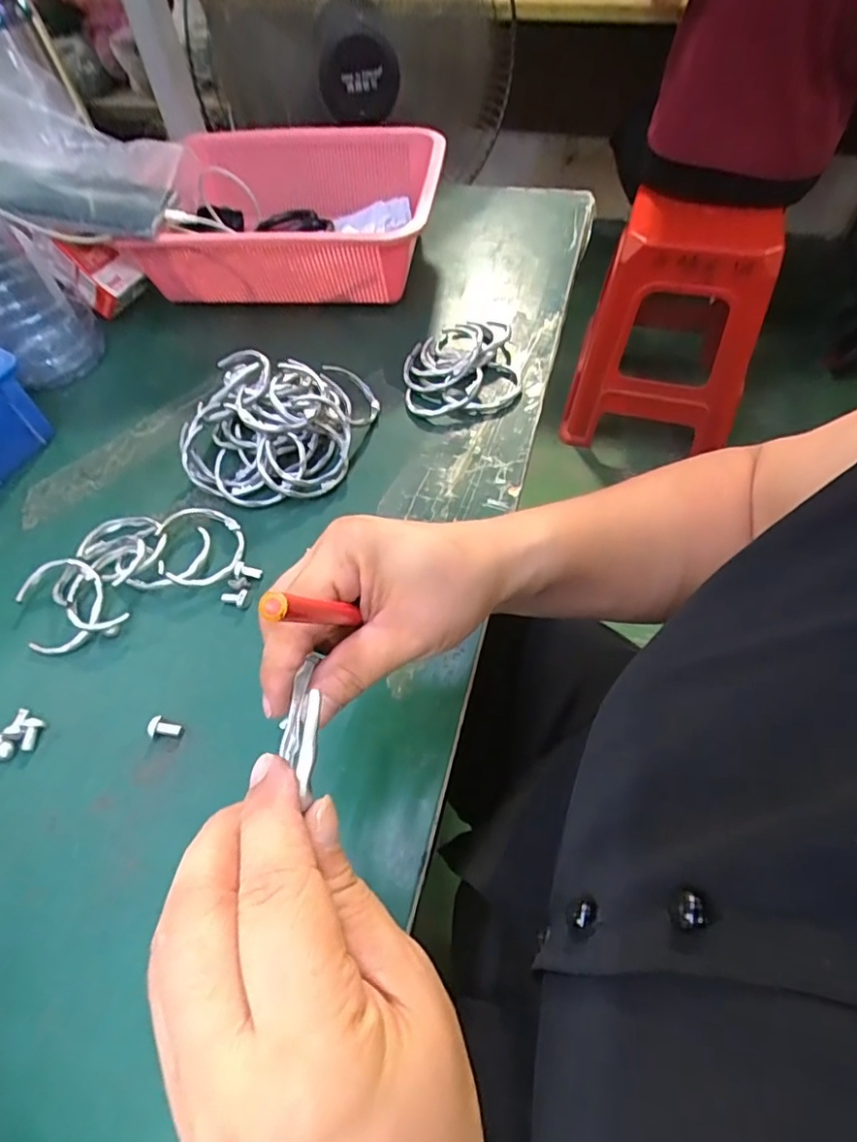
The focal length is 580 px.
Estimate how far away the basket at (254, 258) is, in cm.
56.6
